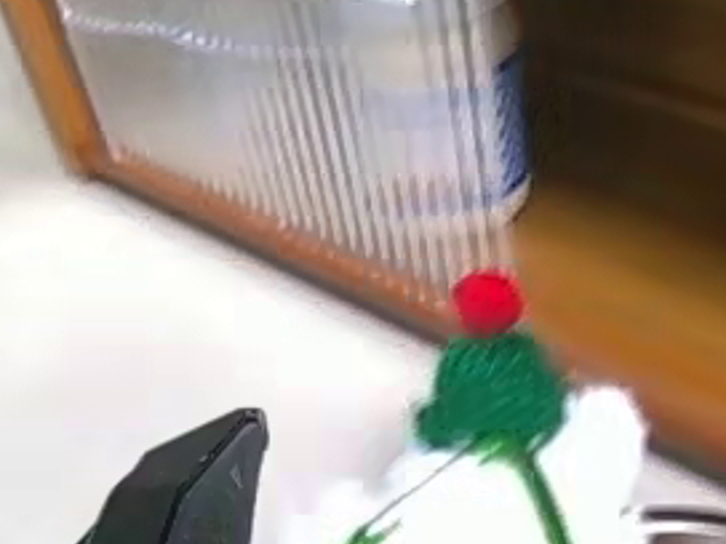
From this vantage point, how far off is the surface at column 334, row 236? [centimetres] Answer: approx. 36.8 centimetres
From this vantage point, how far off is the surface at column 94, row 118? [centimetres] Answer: approx. 47.7 centimetres
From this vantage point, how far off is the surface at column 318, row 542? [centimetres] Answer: approx. 19.3 centimetres
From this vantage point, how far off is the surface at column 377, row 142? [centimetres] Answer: approx. 31.6 centimetres
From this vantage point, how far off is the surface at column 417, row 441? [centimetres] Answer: approx. 20.3 centimetres
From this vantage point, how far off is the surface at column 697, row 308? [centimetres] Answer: approx. 32.8 centimetres
